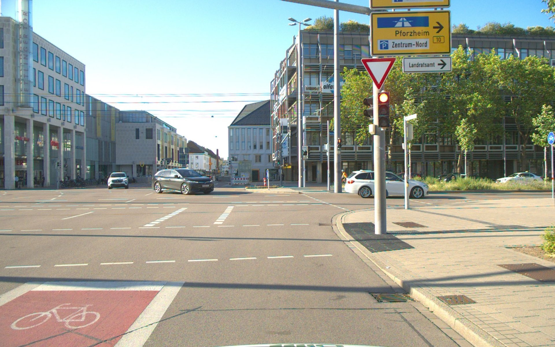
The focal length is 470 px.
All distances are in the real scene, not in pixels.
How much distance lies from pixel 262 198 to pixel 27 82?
50239mm

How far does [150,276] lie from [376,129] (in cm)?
5908

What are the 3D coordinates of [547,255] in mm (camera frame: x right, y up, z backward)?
(4489, -1365, -7877)

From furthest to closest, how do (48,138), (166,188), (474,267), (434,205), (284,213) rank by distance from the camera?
(48,138), (166,188), (434,205), (284,213), (474,267)

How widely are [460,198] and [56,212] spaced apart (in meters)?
19.2

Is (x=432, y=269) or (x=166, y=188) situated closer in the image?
(x=432, y=269)

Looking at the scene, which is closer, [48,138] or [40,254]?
[40,254]

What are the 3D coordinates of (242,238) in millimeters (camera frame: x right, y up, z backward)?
(-905, -1460, -10544)

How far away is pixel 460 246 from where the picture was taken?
8.99 metres

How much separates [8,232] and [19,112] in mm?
58551

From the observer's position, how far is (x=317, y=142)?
221 ft

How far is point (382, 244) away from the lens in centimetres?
948

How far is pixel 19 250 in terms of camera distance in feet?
29.1

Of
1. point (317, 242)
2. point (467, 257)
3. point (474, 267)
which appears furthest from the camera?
point (317, 242)

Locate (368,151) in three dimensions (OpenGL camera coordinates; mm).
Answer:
(12542, 2639, -67907)

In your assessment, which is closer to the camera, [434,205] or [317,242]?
[317,242]

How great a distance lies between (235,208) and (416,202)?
9105 mm

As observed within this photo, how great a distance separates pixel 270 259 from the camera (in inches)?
319

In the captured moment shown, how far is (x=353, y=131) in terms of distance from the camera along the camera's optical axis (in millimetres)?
67780

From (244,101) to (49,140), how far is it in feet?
153

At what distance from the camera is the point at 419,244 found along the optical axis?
9341 millimetres

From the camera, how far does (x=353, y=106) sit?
57.5 meters

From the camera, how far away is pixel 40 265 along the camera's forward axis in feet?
24.7
